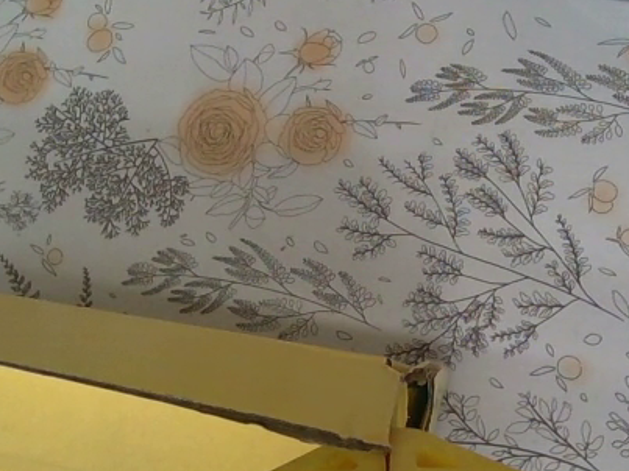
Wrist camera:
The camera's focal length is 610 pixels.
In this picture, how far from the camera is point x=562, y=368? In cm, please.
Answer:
22.0
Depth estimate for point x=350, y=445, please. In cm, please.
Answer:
8.4
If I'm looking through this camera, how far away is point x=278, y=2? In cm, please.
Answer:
27.5
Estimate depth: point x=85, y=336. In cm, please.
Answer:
11.5
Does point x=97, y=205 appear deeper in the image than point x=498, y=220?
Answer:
Yes.
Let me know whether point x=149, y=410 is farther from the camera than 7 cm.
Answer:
Yes.
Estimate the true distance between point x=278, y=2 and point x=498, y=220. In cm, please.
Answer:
13.9
